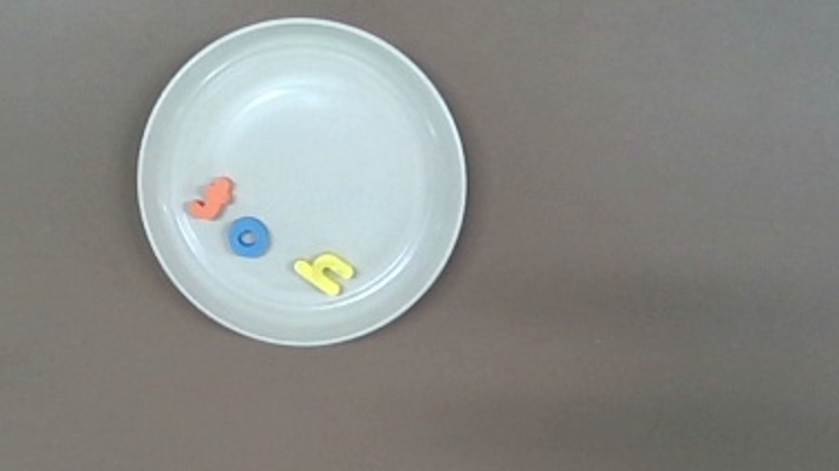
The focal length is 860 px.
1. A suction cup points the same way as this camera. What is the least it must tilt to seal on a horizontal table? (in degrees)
around 11 deg
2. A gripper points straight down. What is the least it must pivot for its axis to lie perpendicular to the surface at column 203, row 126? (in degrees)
around 20 deg
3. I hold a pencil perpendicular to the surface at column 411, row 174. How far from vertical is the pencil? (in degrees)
around 17 deg
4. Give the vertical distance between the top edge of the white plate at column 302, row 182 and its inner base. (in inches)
around 0.7 inches
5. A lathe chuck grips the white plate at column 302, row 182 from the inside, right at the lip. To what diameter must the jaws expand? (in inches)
around 7.3 inches
